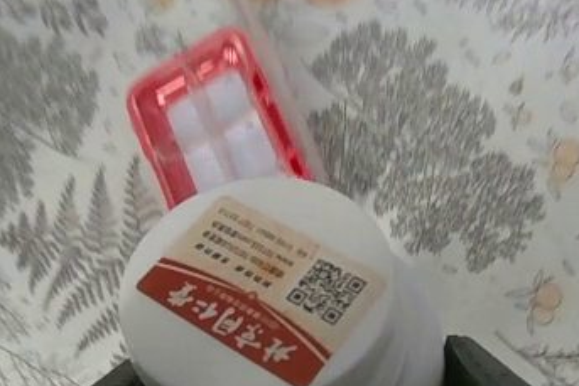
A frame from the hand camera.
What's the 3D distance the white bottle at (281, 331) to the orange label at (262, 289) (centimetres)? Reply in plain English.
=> The estimated distance from the orange label at (262, 289) to the white bottle at (281, 331) is 0.7 cm.
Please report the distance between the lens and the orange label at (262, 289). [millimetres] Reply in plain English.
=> From where the picture was taken, the orange label at (262, 289) is about 102 mm away.
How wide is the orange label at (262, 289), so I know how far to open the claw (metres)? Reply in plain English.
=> A grasp on the orange label at (262, 289) requires a jaw opening of about 0.019 m.
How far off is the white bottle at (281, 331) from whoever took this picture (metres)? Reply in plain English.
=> The white bottle at (281, 331) is at a depth of 0.099 m.
